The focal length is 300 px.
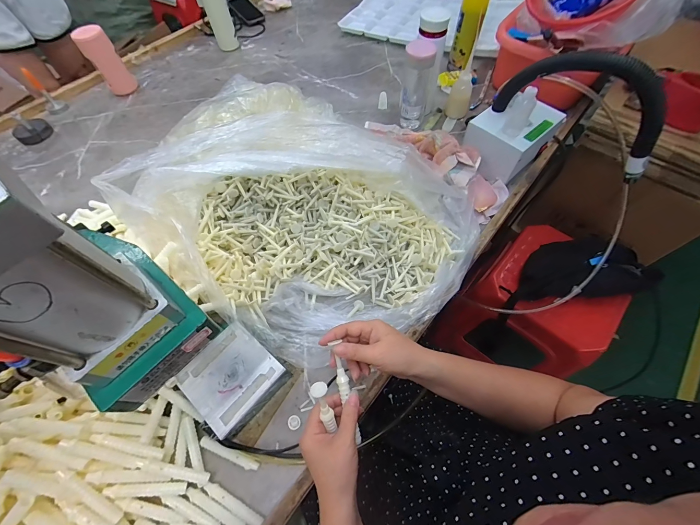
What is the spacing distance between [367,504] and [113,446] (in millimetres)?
362

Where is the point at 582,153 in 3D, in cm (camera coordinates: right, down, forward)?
(54.0, -25.2, 69.0)

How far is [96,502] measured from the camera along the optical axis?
36.1 centimetres

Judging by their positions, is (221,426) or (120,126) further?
(120,126)

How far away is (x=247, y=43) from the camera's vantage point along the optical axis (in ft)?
3.35

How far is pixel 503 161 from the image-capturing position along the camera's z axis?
604 mm

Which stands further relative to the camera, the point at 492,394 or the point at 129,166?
the point at 129,166

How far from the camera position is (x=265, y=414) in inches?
18.14

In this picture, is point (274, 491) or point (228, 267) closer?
point (274, 491)

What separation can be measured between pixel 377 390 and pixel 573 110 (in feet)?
2.64

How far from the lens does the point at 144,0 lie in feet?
5.60

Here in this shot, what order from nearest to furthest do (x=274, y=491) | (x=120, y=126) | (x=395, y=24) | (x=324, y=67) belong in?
(x=274, y=491) → (x=120, y=126) → (x=324, y=67) → (x=395, y=24)

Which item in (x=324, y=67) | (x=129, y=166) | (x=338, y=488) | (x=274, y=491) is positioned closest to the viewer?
(x=338, y=488)

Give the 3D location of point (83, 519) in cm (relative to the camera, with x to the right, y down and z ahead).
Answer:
(-30.8, 29.8, 34.6)

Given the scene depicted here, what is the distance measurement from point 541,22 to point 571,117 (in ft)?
0.76

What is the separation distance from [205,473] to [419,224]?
53.5 cm

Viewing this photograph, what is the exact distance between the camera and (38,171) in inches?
29.46

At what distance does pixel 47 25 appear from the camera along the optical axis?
1.08 meters

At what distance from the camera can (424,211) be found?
562 millimetres

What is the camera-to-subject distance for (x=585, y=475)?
210 millimetres

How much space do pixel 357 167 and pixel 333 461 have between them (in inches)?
18.19

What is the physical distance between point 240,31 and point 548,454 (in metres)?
1.37

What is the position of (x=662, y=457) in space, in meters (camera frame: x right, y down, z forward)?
(0.192, 0.120, 0.183)
